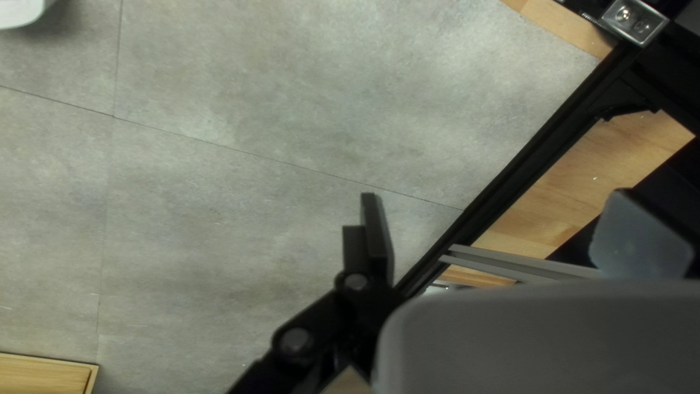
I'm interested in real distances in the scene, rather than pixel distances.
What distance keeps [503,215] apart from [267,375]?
1.168ft

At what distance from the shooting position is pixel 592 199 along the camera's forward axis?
39.7 cm

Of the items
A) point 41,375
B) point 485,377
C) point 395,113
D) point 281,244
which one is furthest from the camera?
point 41,375

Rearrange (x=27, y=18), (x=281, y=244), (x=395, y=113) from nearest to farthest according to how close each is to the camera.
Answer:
(x=27, y=18) < (x=395, y=113) < (x=281, y=244)

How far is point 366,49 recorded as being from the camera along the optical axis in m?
0.256

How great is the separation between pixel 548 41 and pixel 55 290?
48.9cm

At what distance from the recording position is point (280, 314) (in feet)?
1.560

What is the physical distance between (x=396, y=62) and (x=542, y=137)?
143mm

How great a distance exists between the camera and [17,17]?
0.200m

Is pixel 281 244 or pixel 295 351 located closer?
pixel 295 351

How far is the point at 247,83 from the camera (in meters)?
0.262

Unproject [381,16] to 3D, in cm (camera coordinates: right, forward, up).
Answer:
(2.1, 24.3, 11.3)

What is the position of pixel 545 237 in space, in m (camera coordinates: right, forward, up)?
(0.219, 0.434, -0.042)

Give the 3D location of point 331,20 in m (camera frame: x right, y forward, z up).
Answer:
(-0.010, 0.240, 0.110)

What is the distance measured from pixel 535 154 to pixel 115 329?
1.585 feet

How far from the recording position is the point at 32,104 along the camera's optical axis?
255 millimetres

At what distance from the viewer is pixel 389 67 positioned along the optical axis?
0.877 ft

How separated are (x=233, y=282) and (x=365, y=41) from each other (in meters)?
0.285

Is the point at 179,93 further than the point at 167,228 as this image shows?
No

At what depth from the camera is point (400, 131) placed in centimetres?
30.5

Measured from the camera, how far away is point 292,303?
461mm

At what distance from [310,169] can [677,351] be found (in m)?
0.274

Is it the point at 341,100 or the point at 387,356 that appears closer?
the point at 387,356
